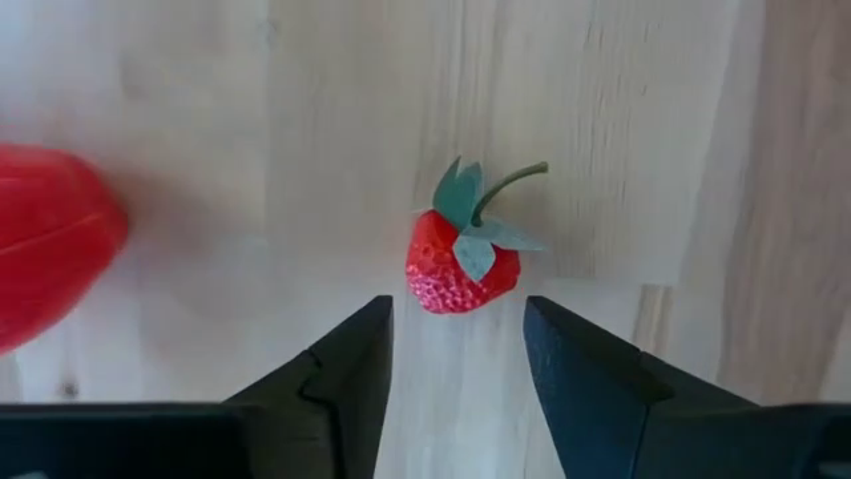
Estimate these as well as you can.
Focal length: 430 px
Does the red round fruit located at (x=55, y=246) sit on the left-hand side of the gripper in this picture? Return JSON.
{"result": true}
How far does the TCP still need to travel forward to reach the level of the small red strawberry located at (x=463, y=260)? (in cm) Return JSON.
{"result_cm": 1.0}
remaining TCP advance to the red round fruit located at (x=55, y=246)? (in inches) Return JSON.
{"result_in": 0.5}
